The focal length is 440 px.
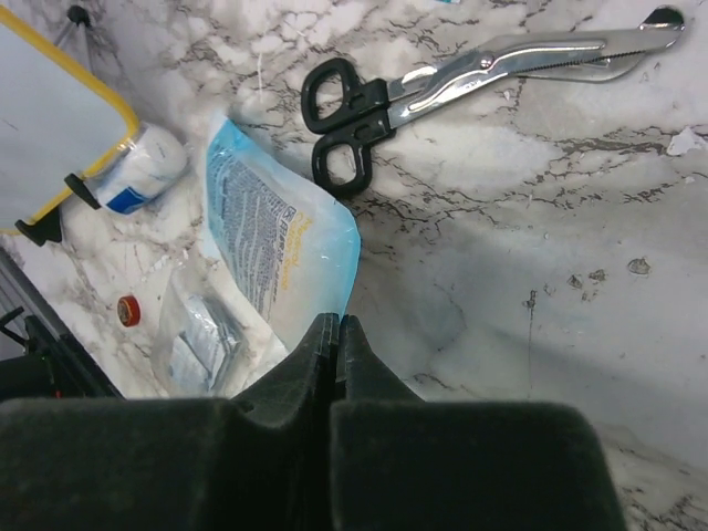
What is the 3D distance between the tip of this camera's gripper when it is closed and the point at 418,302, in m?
0.049

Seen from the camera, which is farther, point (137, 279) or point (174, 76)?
point (137, 279)

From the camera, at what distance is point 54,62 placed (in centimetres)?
23.3

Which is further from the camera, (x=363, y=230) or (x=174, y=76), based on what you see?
(x=174, y=76)

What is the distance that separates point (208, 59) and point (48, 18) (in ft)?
0.855

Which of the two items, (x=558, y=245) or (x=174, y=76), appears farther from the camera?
(x=174, y=76)

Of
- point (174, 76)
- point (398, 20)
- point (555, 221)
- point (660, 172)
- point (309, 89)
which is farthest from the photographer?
point (174, 76)

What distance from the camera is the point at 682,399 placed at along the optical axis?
13.0cm

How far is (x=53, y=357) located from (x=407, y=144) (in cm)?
50.6

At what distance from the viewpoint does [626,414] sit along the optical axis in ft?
0.461

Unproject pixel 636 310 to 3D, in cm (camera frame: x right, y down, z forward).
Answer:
(8.8, 1.3, 13.5)

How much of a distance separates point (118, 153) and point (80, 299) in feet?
0.797

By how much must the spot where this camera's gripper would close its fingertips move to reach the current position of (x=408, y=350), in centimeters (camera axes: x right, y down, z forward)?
(2.8, 1.7, 4.3)

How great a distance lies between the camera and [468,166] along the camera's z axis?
16.4cm

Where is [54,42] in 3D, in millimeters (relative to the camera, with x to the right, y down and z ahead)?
(-273, -204, 386)

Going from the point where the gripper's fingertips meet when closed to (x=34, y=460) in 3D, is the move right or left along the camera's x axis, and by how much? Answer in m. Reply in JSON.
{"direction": "left", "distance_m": 0.017}

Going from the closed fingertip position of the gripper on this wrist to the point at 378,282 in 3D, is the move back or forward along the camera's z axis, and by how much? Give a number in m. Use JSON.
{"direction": "forward", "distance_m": 0.049}

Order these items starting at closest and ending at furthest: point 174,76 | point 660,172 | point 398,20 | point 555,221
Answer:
point 660,172 → point 555,221 → point 398,20 → point 174,76

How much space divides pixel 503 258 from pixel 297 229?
0.081 metres

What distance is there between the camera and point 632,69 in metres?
0.128

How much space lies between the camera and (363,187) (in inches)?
7.61

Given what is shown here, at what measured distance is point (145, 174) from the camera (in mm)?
268

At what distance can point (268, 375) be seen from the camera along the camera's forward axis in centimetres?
9.2

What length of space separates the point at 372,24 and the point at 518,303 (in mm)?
130

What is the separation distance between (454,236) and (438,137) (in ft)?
0.129

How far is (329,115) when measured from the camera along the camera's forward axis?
197 mm

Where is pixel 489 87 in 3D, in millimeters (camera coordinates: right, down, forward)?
(48, -65, 156)
